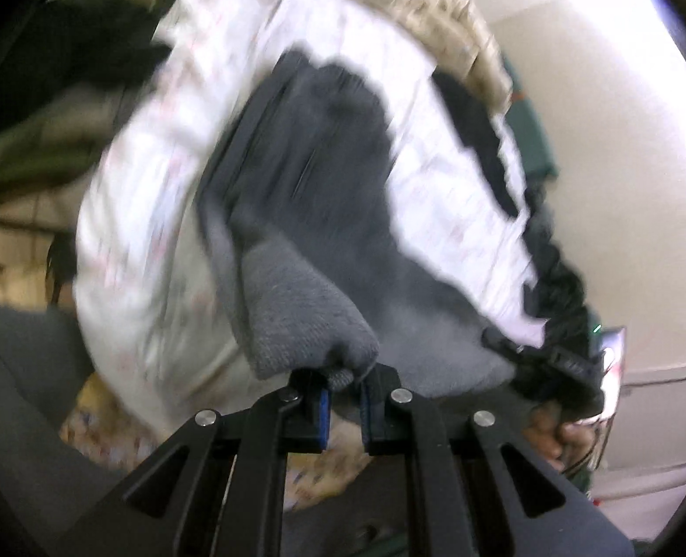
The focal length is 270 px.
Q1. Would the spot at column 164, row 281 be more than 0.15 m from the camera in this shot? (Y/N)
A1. Y.

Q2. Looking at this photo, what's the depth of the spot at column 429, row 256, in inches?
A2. 18.3

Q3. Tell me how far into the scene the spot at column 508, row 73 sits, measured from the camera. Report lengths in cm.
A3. 94.6

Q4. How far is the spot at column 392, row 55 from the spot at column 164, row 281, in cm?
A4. 70.2

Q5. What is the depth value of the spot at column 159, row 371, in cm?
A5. 19.6

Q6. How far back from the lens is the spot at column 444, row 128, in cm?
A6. 58.7

